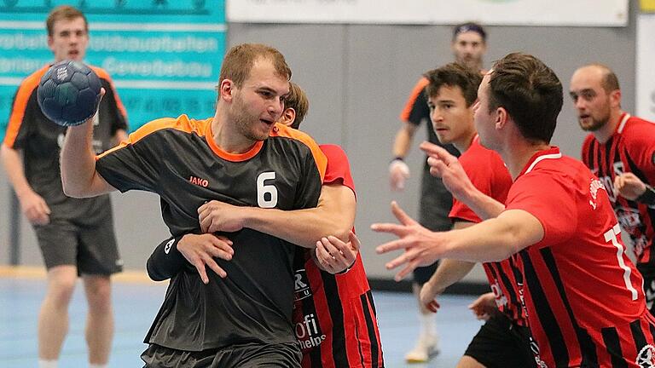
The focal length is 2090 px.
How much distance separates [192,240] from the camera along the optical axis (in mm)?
7176

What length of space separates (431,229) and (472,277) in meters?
5.05

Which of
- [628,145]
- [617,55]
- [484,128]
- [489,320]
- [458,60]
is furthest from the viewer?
[617,55]

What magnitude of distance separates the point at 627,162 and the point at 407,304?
26.3 feet

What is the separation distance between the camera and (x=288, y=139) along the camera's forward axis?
757 centimetres

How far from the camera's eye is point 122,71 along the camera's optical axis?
20.9 meters

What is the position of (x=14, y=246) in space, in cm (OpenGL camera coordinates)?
(-323, -65, -2148)

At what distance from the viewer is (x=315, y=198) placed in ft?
24.2

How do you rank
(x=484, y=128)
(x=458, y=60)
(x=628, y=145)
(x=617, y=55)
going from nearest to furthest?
(x=484, y=128) → (x=628, y=145) → (x=458, y=60) → (x=617, y=55)

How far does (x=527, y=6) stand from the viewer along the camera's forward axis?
62.4 feet

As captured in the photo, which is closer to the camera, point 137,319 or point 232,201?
point 232,201

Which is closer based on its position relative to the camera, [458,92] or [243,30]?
[458,92]

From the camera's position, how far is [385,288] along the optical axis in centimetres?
2008

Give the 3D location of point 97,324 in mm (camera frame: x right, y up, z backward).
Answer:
(-1350, -829, -12266)

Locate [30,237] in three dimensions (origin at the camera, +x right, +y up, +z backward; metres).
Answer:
(-3.05, -0.55, -21.41)

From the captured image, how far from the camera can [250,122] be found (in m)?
7.25

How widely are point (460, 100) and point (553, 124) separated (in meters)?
3.16

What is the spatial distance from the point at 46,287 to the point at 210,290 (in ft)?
42.6

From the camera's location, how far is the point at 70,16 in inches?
500

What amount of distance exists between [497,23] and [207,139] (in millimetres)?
11949

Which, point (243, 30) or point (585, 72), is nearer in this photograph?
point (585, 72)

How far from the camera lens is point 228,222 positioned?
699 centimetres

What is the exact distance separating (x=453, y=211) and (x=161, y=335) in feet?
6.81
